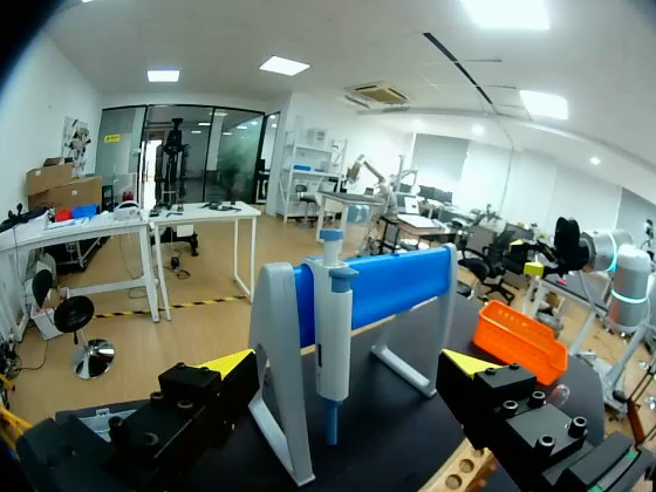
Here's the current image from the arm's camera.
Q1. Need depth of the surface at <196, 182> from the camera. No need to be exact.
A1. approximately 481 centimeters

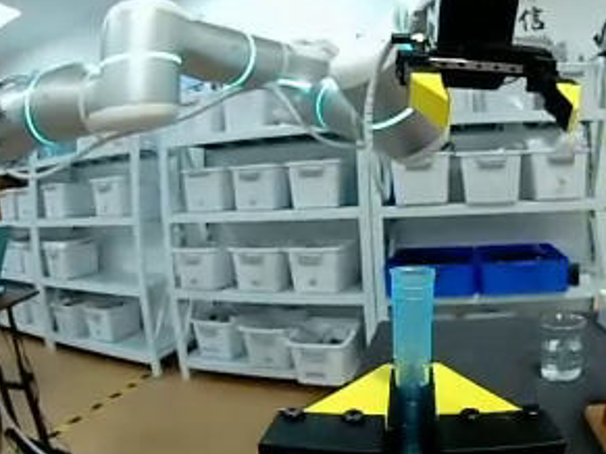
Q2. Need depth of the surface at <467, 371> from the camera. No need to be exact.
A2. approximately 59 centimeters

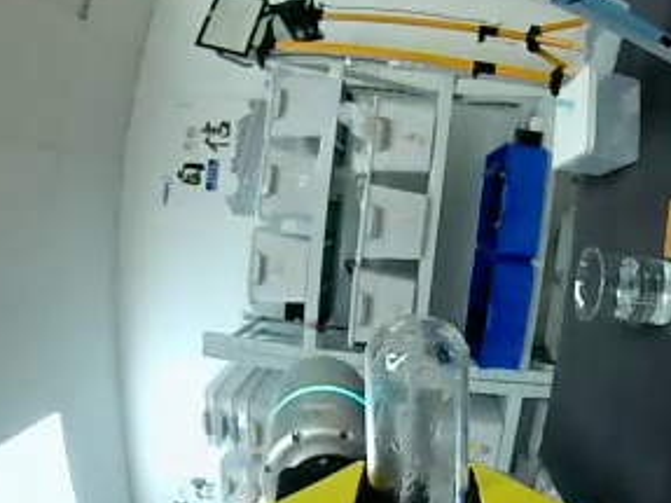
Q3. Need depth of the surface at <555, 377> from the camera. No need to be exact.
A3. approximately 67 centimeters

